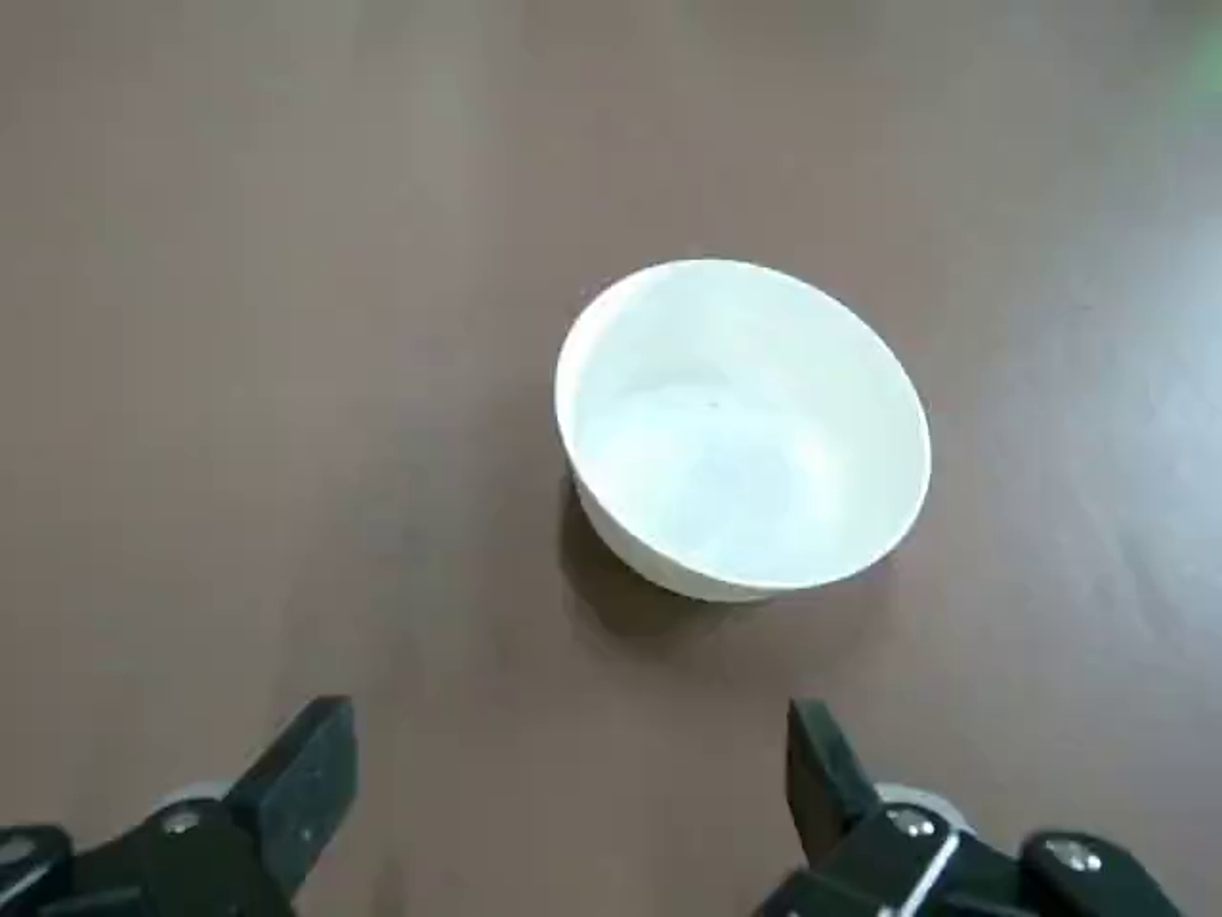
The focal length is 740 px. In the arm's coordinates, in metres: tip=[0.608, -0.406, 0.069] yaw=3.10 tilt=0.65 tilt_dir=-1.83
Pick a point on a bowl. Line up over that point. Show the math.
Bowl: at (743, 453)
Going straight down, the gripper lands at: (553, 753)
Offset right in the picture ~ 0.060 m
Offset up in the picture ~ 0.098 m
Picture right, in the arm's axes = (cos(yaw), sin(yaw)) = (cos(3.10), sin(3.10)) = (-0.999, 0.042)
Picture up, in the arm's axes = (-sin(yaw), cos(yaw)) = (-0.042, -0.999)
Move = offset right * picture right + offset up * picture up = 0.060 * (-0.999, 0.042) + 0.098 * (-0.042, -0.999) = (-0.064, -0.095) m
Target = tip + move = (0.608, -0.406) + (-0.064, -0.095) = (0.544, -0.501) m
Distance to move = sqrt((-0.064)**2 + (-0.095)**2) = 0.115 m
Lined up already (within 0.02 m)? 0.115 >= 0.02, so no
